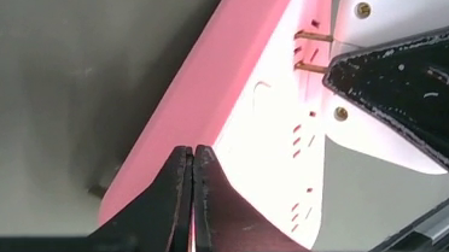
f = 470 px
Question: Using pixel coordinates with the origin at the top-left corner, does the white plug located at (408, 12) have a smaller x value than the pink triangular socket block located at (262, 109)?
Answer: no

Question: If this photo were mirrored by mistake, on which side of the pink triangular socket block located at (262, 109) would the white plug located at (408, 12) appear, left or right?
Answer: left

